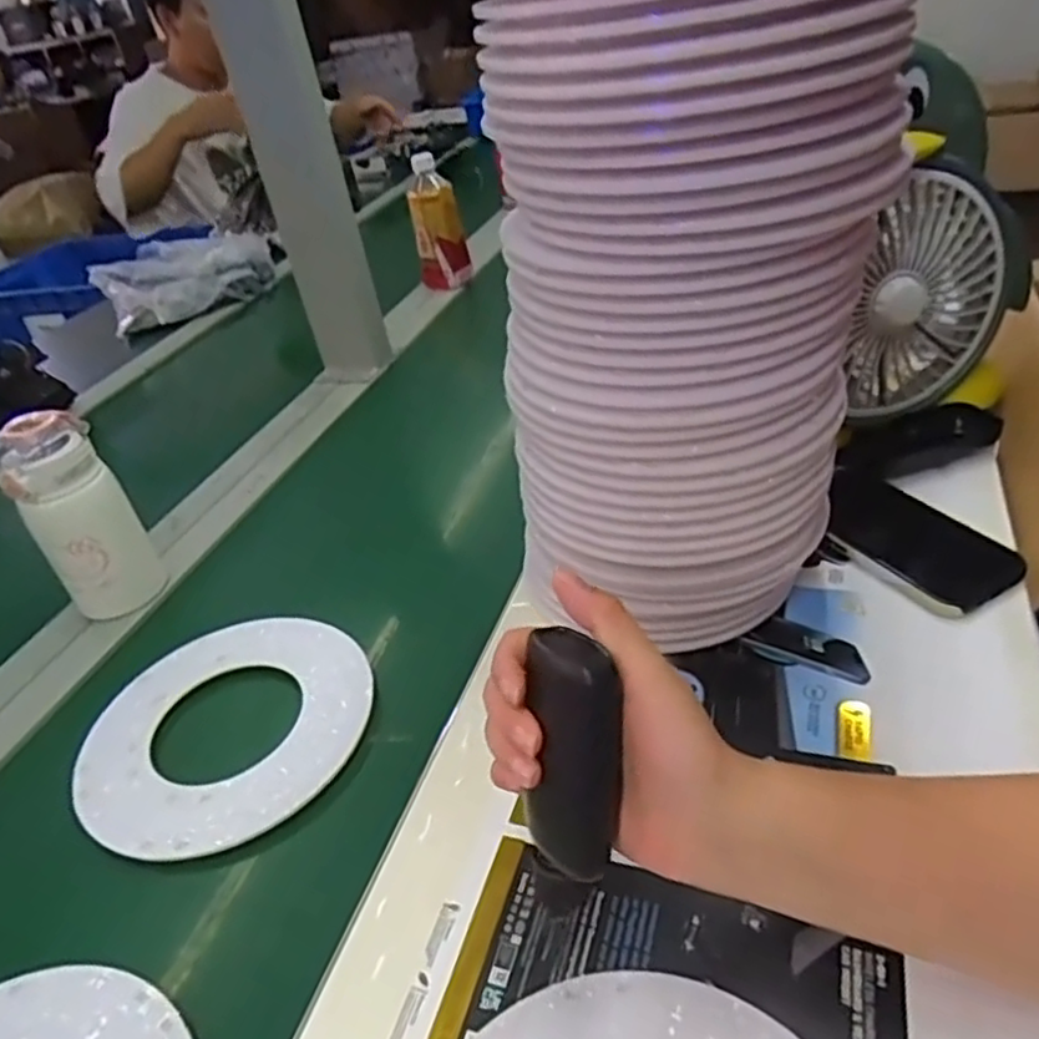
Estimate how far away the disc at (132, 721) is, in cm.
53.7
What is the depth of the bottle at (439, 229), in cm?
119.8
